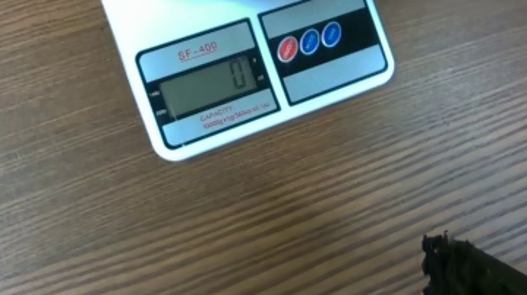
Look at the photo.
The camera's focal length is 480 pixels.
Measured from the fingertips, the scale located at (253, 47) is 0.183 m away.
Distance from the fingertips to the display: 0.169 m.
